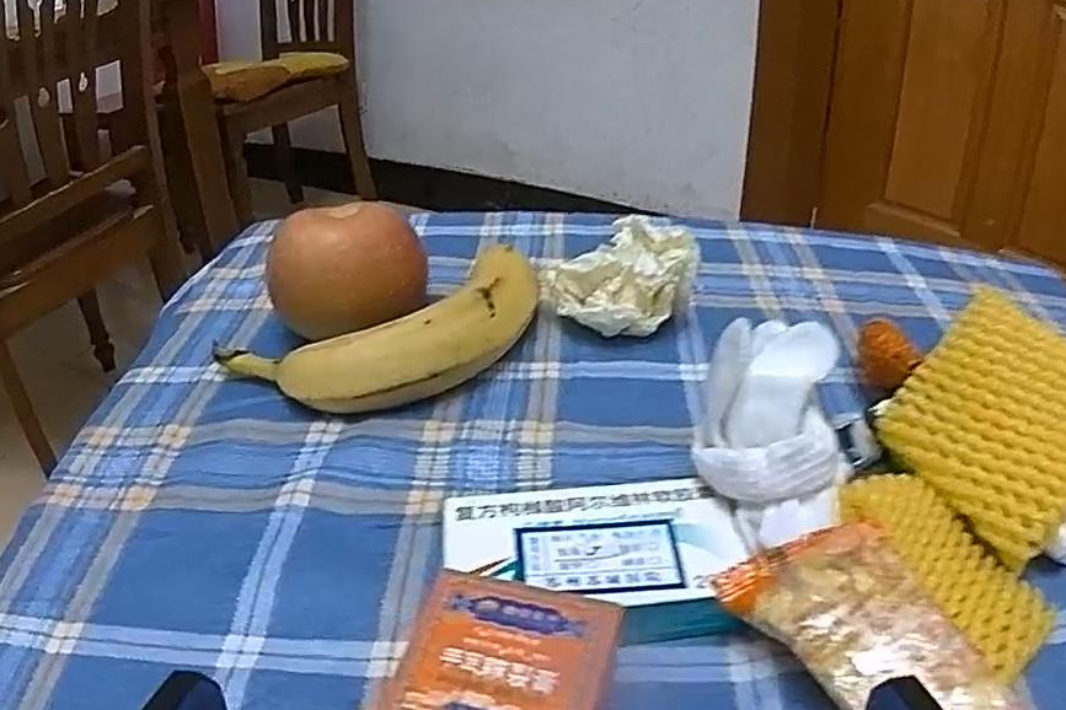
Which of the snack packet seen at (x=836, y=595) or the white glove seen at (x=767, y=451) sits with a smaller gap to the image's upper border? The white glove.
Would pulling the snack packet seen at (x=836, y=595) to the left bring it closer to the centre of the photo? Yes.
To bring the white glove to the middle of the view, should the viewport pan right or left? Right.
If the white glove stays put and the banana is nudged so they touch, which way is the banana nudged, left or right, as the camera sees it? Right.
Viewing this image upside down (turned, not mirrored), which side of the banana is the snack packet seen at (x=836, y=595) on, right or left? Left.
